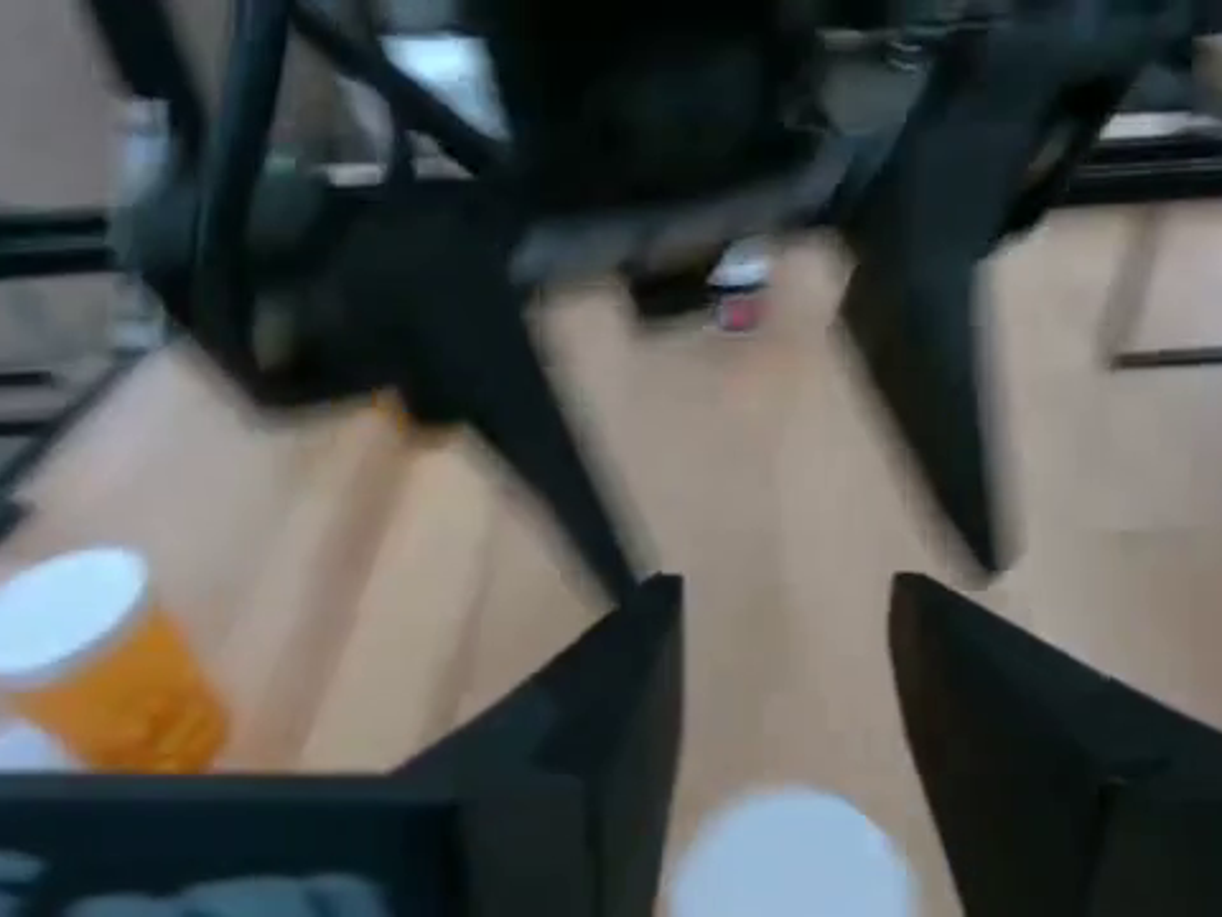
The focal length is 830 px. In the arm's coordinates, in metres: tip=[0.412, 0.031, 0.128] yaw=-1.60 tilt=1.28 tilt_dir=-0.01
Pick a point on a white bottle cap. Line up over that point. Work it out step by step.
White bottle cap: pixel (795, 862)
Going straight down, the gripper lands at: (790, 874)
Offset right in the picture: about 0.001 m
Offset up in the picture: about 0.002 m
Picture right, in the arm's axes = (cos(yaw), sin(yaw)) = (cos(-1.60), sin(-1.60)) = (-0.029, -1.000)
Picture up, in the arm's axes = (-sin(yaw), cos(yaw)) = (1.000, -0.029)
Move = offset right * picture right + offset up * picture up = 0.001 * (-0.029, -1.000) + 0.002 * (1.000, -0.029) = (0.002, -0.001) m
Goal = tip + move = (0.412, 0.031) + (0.002, -0.001) = (0.414, 0.030) m
Distance to move = sqrt(0.002^2 + (-0.001)^2) = 0.002 m
Lined up to begin with (within 0.02 m)? 0.002 < 0.02, so yes
